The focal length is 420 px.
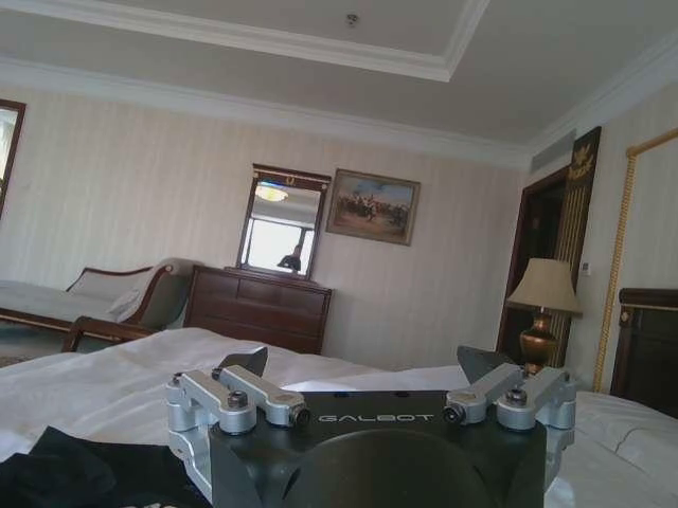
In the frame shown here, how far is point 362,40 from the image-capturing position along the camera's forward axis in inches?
107.80

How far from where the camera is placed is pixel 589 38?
219.3 centimetres

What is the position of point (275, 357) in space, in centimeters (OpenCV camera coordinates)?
(-25.2, 38.4, 163.1)

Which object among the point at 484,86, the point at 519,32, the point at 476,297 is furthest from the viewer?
the point at 476,297

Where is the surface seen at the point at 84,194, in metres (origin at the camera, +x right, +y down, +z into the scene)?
(-2.326, -0.587, 3.770)

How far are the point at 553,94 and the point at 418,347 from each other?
2.210 metres

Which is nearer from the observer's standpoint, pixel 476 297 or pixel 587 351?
pixel 587 351

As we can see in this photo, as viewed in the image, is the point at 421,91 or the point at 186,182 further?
the point at 186,182

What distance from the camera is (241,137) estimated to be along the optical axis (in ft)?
12.427

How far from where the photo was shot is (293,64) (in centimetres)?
298.0

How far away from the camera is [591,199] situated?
2.557 m

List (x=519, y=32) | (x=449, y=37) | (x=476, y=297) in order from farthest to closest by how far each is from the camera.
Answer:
(x=476, y=297) → (x=449, y=37) → (x=519, y=32)

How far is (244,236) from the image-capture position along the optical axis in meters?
3.696

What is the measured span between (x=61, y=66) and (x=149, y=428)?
13.614ft

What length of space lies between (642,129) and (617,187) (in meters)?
0.316

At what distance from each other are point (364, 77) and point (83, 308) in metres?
2.712

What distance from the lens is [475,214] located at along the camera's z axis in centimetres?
372.5

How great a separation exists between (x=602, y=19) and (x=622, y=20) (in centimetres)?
9.0

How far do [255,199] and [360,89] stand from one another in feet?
4.276

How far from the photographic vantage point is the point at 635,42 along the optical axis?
2.159 meters

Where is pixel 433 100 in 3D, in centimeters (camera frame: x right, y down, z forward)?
(70.9, -120.8, 316.7)

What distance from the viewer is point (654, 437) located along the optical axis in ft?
4.121
